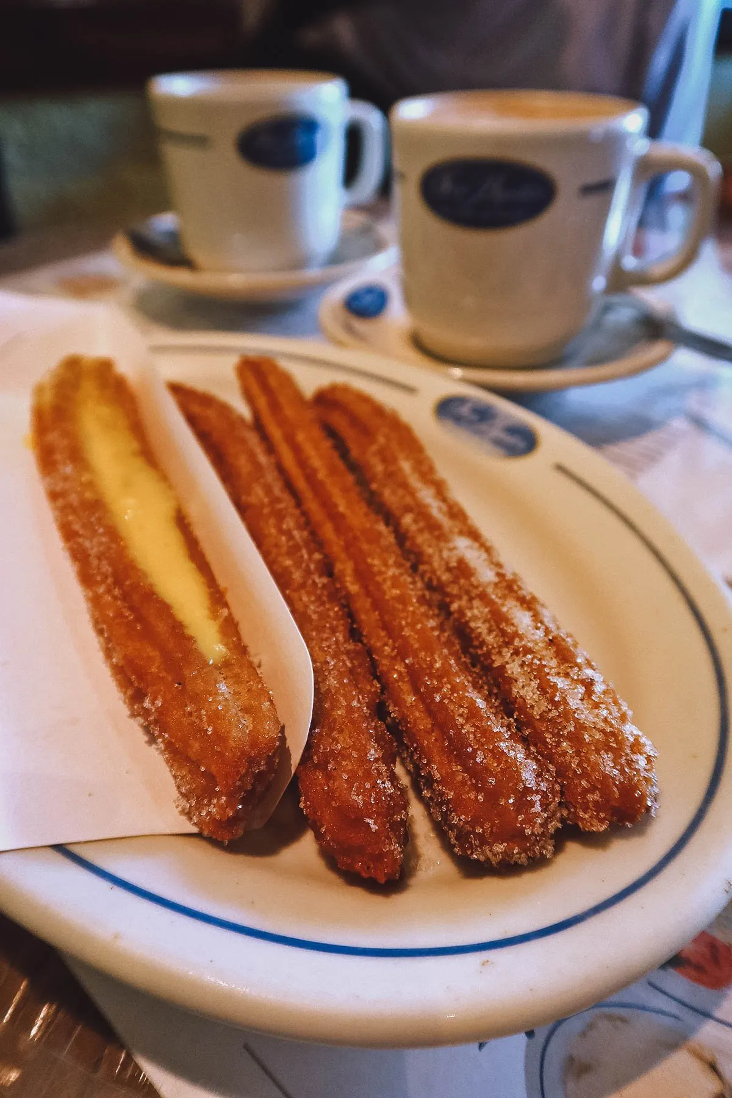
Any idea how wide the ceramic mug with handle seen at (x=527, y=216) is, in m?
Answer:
0.085m
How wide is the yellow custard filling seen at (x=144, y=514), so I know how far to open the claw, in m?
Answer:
0.017m
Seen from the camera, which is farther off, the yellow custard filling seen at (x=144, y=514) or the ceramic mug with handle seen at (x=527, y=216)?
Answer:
the ceramic mug with handle
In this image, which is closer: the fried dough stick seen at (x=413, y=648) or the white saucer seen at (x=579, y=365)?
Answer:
the fried dough stick
